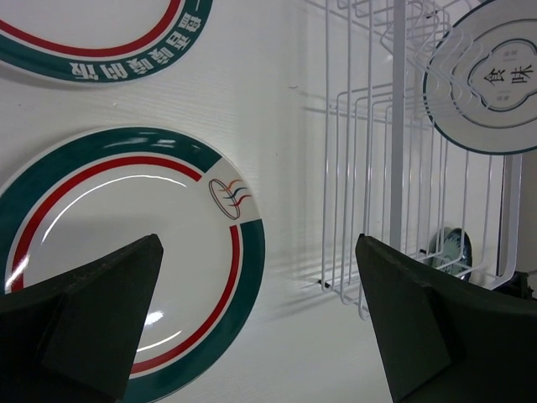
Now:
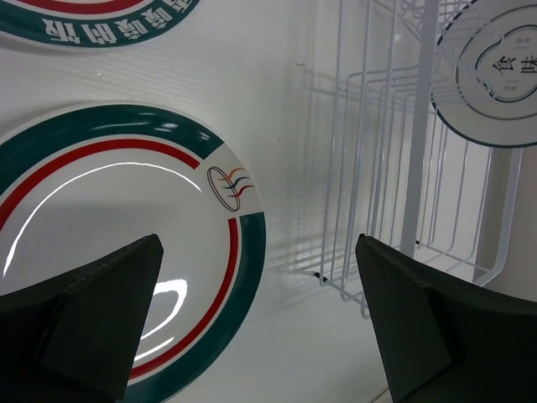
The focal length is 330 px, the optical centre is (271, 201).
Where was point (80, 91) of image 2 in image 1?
[99, 118]
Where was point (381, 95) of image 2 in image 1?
[376, 111]
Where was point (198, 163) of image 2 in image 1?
[200, 176]
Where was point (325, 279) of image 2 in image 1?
[327, 285]
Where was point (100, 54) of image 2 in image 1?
[115, 88]
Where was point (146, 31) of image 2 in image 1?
[152, 67]
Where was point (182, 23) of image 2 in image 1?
[182, 58]
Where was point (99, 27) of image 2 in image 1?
[114, 66]
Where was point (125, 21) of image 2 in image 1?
[135, 60]
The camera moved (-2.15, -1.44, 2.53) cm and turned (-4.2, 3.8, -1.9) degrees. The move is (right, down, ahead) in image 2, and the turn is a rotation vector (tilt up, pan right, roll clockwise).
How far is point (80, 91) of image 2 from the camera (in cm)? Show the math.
In image 1: (99, 118)
Lens distortion: small
With the camera's turn undone = (99, 118) rotated by (4.2, -3.8, 1.9) degrees = (69, 82)
Parallax in x = 69 - 80 = -11 px
Pixels from centre = 69 - 271 = -202 px
Depth = (focal length · move right - pixels from centre · move ahead) / parallax = (330 · (-2.15) - (-202) · 2.53) / (-11) = (-709.5 - (-511.06)) / (-11) = -198.44 / (-11) = 18.0 cm
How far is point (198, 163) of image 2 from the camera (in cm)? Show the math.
In image 1: (200, 176)
Lens distortion: small
With the camera's turn undone = (200, 176) rotated by (4.2, -3.8, 1.9) degrees = (177, 148)
Parallax in x = 177 - 198 = -21 px
Pixels from centre = 177 - 271 = -94 px
Depth = (focal length · move right - pixels from centre · move ahead) / parallax = (330 · (-2.15) - (-94) · 2.53) / (-21) = (-709.5 - (-237.82)) / (-21) = -471.68 / (-21) = 22.5 cm
